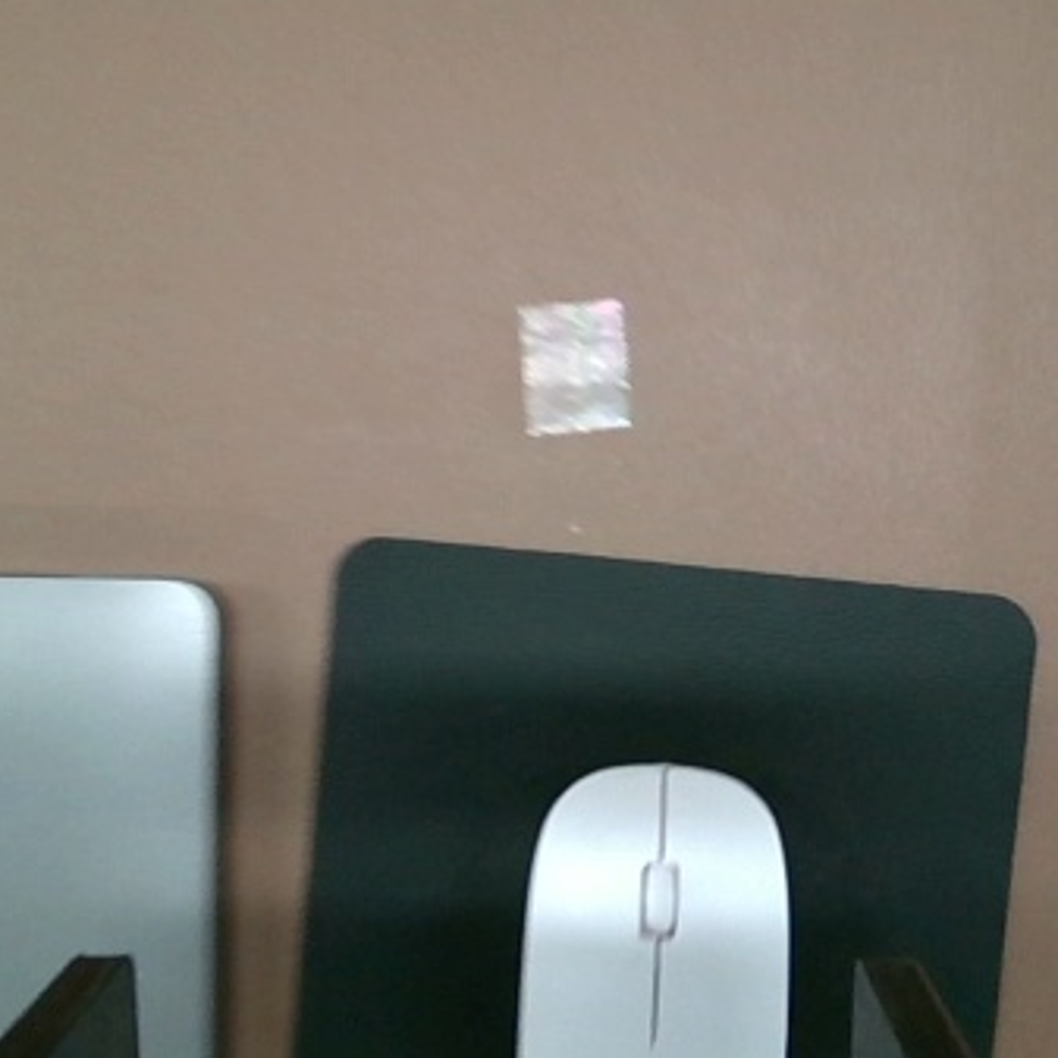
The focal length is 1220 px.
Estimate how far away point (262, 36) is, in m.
0.285
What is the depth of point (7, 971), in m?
0.276
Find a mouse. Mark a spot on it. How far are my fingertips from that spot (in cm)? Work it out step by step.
Where the fingertips would meet: pixel (498, 988), depth ≈ 16.4 cm
Mouse: pixel (651, 987), depth ≈ 27.7 cm
Forward = object depth - fingertip depth = 27.7 - 16.4 = 11.3 cm
Right of the fingertips ≈ 2.8 cm
Down from the fingertips ≈ 4.2 cm
Distance = √(forward² + right² + down²) = √(11.3² + 2.8² + 4.2²) = 12.4 cm
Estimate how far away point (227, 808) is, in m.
0.286
